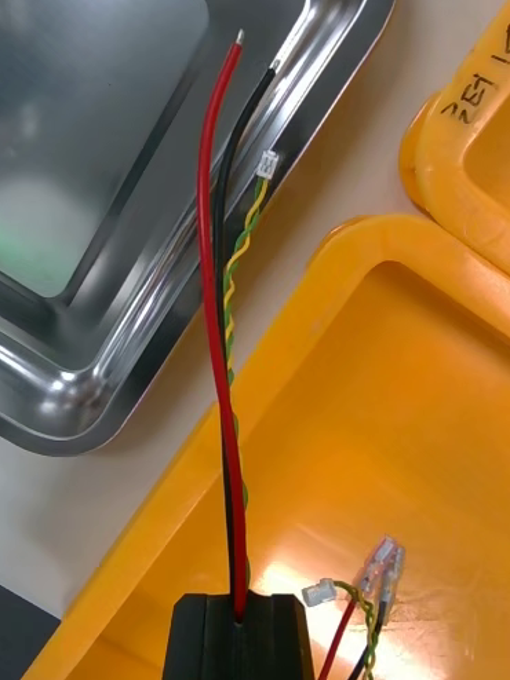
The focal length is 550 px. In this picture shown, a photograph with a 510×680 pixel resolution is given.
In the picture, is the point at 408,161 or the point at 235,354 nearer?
the point at 408,161

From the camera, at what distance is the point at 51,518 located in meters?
0.293

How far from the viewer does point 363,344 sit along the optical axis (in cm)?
24.8

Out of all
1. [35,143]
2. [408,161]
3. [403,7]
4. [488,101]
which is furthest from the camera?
[35,143]

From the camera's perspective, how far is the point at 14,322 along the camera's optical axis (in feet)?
0.843

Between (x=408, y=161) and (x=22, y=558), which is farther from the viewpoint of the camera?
(x=22, y=558)

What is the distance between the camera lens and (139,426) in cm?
27.1

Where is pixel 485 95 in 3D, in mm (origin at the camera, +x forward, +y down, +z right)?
(154, -69, 65)

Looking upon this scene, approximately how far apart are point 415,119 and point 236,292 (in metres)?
0.101

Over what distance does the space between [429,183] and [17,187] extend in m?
0.174

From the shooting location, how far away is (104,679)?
291 mm

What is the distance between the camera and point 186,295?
22.0 centimetres

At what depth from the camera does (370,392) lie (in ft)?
0.837

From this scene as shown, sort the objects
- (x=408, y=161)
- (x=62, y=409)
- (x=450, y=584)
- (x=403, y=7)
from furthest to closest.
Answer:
(x=450, y=584) → (x=62, y=409) → (x=403, y=7) → (x=408, y=161)

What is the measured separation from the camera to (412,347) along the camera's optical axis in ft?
0.810

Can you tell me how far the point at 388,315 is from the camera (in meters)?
0.243

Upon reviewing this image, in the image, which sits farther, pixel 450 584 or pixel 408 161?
pixel 450 584

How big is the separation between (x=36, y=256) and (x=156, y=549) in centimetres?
13.9

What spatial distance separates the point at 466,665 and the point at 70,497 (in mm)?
238

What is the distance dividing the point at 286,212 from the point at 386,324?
67 millimetres

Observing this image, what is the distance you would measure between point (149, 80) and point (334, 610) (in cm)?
27.8

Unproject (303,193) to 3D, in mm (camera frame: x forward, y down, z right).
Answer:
(231, -62, 21)

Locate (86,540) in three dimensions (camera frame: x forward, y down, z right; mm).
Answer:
(296, 111, -93)
